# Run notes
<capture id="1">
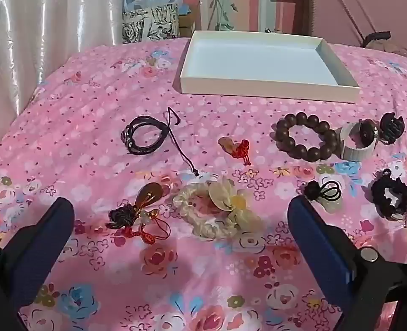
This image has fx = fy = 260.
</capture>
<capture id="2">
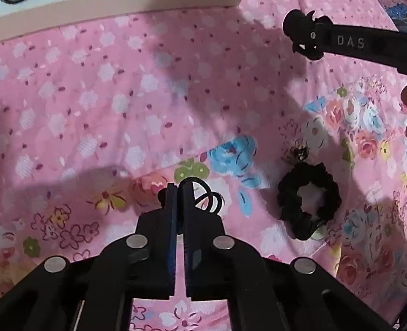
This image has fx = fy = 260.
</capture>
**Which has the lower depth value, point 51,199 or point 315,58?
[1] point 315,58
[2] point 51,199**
[2]

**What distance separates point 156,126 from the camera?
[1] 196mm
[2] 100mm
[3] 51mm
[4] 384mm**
[1]

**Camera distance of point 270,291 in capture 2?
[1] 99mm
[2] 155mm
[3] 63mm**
[3]

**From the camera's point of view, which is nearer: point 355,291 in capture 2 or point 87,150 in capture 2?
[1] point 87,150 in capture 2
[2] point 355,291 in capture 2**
[1]

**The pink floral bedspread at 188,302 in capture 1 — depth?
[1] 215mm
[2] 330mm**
[1]

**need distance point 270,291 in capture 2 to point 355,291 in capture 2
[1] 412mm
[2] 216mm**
[2]

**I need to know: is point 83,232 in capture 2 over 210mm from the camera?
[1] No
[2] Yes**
[1]

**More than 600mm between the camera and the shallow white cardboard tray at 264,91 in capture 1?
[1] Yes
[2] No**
[2]

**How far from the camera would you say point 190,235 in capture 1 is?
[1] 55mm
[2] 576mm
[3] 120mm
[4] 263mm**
[4]

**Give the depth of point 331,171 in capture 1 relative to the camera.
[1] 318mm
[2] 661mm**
[1]

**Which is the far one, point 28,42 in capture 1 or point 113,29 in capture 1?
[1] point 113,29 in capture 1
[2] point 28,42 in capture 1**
[1]

